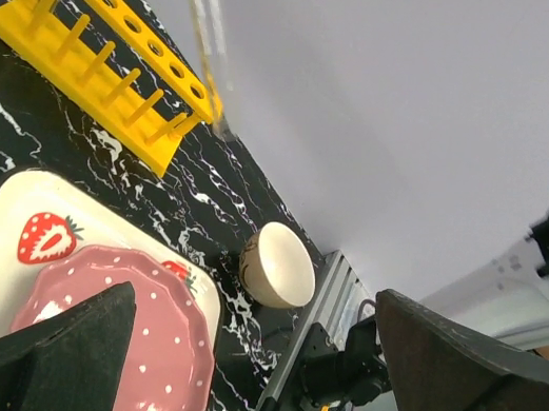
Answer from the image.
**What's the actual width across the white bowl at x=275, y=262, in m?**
~0.116 meters.

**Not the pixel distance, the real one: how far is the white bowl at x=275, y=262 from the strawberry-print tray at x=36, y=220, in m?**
~0.300 meters.

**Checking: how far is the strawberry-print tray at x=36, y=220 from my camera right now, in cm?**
~36.7 centimeters.

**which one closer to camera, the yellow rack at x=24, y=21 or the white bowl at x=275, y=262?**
The yellow rack.

